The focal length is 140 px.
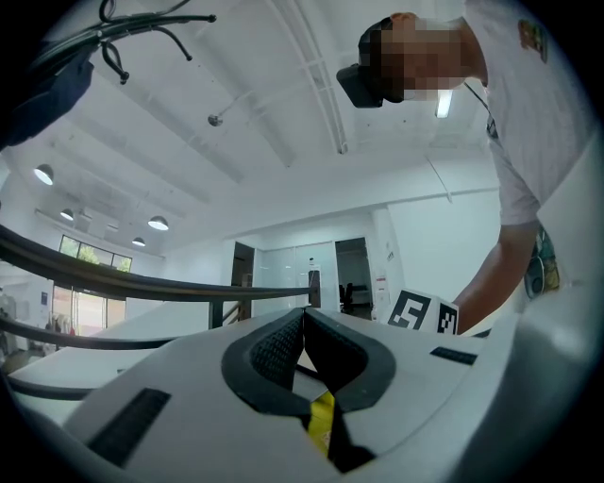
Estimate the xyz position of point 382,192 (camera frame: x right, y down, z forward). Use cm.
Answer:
(150.5, -92.4, 245.2)

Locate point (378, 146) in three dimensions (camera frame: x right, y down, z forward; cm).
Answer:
(172.7, -218.1, 271.5)

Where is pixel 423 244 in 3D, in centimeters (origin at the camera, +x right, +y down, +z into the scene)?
(204.2, 6.4, 202.8)

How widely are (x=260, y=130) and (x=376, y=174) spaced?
2560 mm

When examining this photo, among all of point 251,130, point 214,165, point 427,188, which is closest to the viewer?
point 427,188

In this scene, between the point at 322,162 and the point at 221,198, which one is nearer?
the point at 322,162

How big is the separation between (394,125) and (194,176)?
18.060ft

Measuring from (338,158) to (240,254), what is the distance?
4646 millimetres

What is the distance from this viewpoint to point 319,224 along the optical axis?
5.10 meters

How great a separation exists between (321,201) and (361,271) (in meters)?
3.09

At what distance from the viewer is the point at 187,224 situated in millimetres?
4797

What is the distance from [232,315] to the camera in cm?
260.2

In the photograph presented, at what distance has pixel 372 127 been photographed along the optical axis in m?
2.44

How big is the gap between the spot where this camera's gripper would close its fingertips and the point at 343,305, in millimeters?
5496

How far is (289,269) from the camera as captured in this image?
5.23 meters

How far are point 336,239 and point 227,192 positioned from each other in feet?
13.02

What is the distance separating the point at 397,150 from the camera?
255.9 cm

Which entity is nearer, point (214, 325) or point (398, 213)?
point (214, 325)

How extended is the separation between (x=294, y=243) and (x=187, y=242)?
4106 millimetres

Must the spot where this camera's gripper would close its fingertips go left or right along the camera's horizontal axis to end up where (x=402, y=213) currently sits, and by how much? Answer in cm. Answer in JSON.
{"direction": "right", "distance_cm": 177.7}

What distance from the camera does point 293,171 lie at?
11.242ft

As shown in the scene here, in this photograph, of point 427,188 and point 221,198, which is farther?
point 221,198

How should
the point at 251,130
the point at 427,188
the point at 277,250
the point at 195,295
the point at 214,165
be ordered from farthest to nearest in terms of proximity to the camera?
the point at 277,250, the point at 214,165, the point at 251,130, the point at 427,188, the point at 195,295

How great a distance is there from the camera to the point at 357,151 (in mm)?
2919

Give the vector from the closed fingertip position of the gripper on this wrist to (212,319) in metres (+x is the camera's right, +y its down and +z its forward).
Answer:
(-0.459, 0.335, 0.475)

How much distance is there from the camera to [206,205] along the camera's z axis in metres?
4.57

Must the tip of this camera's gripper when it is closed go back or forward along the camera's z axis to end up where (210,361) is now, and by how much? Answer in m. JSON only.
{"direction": "back", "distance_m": 0.067}
